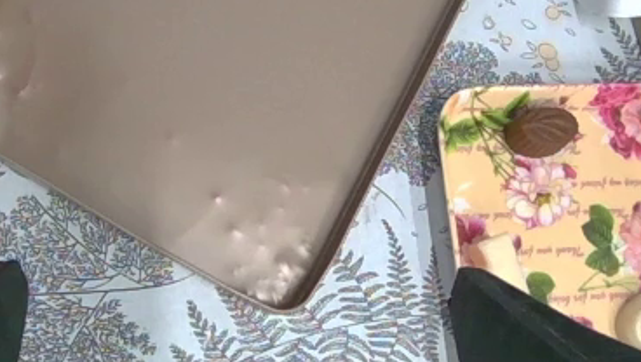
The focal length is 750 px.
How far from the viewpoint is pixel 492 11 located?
41.6cm

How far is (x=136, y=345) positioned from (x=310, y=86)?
15.1 centimetres

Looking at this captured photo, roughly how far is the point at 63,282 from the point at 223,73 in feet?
0.409

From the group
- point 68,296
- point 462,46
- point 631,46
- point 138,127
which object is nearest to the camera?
point 68,296

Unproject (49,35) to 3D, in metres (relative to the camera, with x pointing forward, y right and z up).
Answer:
(0.343, -0.128, 0.069)

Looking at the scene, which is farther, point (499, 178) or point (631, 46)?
point (631, 46)

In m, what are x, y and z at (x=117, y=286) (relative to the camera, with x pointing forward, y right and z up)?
(0.328, -0.091, -0.047)

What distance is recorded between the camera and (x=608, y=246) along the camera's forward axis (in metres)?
0.398

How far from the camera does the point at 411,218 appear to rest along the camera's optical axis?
37.6 centimetres

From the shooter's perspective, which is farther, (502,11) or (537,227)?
(502,11)

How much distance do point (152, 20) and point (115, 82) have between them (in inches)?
1.46

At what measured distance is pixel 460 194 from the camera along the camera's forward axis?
383 mm

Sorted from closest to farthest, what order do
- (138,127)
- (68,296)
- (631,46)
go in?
(68,296) → (138,127) → (631,46)

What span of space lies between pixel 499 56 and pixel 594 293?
13.2 centimetres

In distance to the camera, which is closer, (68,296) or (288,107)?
(68,296)

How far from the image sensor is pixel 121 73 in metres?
0.349

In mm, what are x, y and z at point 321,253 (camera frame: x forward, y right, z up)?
(357, 0, -34)

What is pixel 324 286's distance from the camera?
35.6cm

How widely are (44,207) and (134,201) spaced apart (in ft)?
0.133

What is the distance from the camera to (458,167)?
387mm

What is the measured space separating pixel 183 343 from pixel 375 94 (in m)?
0.156

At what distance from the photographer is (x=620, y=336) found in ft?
1.265

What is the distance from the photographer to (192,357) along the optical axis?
0.331m
